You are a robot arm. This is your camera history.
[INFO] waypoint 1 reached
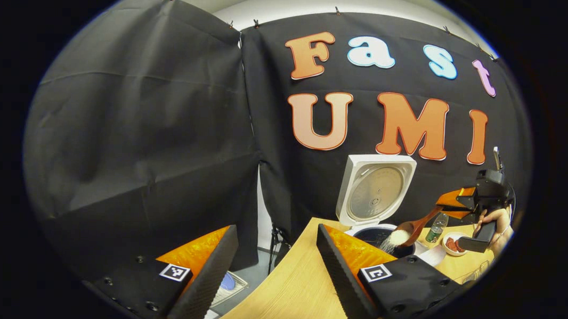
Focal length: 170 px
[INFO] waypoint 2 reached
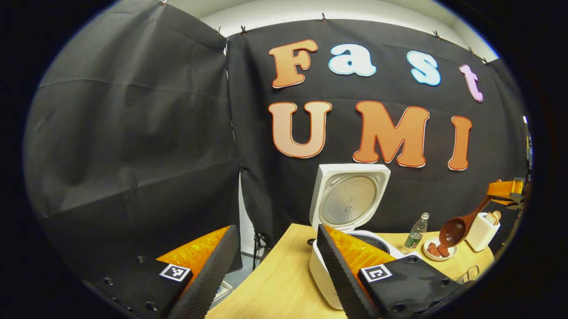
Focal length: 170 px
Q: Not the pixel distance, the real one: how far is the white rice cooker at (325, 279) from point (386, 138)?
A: They're about 643 millimetres apart.
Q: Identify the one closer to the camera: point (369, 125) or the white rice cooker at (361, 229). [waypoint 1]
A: The white rice cooker at (361, 229) is nearer the lens.
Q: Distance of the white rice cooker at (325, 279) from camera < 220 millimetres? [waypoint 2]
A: Nope.
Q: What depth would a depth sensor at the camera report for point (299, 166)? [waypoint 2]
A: Point (299, 166) sits about 877 millimetres away.
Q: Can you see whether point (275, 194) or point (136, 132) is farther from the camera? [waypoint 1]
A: It's point (275, 194).
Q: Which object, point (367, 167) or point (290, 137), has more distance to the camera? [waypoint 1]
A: It would be point (290, 137).
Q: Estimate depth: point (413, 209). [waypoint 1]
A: Maybe 617 millimetres.
